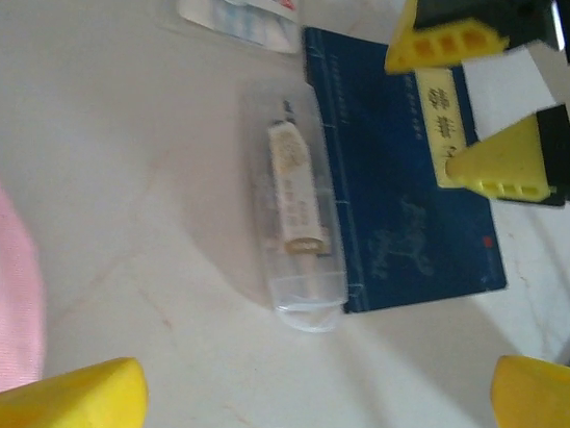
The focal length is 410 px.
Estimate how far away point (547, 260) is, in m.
0.345
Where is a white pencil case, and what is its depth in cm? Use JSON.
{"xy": [298, 198], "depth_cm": 21.3}
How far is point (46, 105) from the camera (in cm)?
18.0
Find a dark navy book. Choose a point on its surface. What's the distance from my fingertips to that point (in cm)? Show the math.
Where the fingertips would meet: pixel (319, 376), depth ≈ 9.3 cm
Dark navy book: pixel (410, 185), depth ≈ 26.8 cm
Ahead = object depth − fingertip depth = 26.8 − 9.3 = 17.5 cm
Right of the fingertips ≈ 6.3 cm
Down from the fingertips ≈ -6.0 cm
Distance = √(ahead² + right² + down²) = √(17.5² + 6.3² + (-6.0)²) = 19.5 cm
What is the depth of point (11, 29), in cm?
18.0
